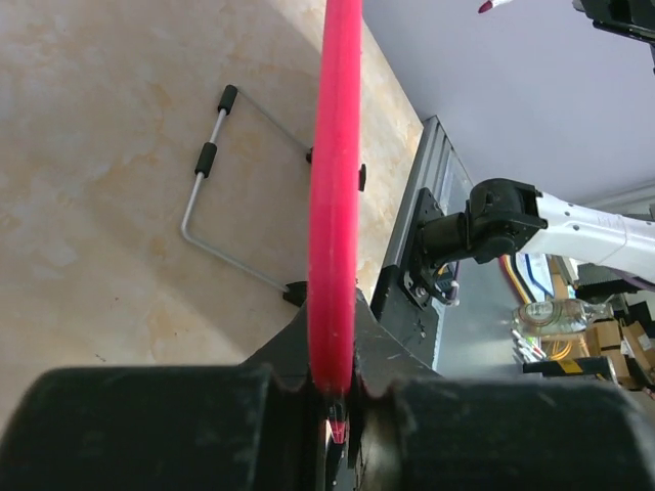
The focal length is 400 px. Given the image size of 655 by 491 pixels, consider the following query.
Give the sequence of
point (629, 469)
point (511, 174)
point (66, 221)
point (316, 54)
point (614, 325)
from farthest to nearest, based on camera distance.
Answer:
point (614, 325)
point (511, 174)
point (316, 54)
point (66, 221)
point (629, 469)

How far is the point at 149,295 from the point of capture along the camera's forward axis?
0.241 meters

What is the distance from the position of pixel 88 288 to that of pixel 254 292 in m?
0.118

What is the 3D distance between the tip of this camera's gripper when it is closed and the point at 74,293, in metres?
0.150

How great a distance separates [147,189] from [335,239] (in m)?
0.234

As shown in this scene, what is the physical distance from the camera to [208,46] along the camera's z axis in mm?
331

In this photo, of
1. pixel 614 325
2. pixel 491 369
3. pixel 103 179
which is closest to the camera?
pixel 103 179

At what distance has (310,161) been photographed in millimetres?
403

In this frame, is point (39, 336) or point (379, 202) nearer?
point (39, 336)

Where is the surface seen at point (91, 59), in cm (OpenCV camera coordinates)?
(-15.0, -11.6, 24.6)

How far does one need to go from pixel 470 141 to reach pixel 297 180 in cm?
51.9

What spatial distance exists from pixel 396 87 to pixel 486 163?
27.4 centimetres

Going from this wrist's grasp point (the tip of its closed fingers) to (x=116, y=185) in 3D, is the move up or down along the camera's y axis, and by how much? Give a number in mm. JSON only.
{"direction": "up", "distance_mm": 56}

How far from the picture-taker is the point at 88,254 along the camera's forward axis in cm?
21.9

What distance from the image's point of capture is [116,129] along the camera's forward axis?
24.9 cm

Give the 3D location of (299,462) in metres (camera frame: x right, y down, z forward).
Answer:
(-0.005, 0.033, 0.061)

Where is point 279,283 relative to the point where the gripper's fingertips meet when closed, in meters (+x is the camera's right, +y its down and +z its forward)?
(-0.044, 0.012, 0.181)

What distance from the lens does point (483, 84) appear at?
69.6 centimetres

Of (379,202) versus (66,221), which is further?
(379,202)

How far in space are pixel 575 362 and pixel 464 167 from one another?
1.377ft

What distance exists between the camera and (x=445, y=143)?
76.6 centimetres

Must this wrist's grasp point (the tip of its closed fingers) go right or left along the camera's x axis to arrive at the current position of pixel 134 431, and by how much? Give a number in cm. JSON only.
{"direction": "left", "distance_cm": 1.7}

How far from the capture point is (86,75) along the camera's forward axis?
242mm

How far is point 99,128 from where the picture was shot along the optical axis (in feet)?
0.789

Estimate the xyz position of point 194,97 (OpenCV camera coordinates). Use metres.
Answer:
(-0.106, -0.115, 0.306)

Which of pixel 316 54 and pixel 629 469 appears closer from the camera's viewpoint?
pixel 629 469

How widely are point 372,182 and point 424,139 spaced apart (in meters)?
0.252
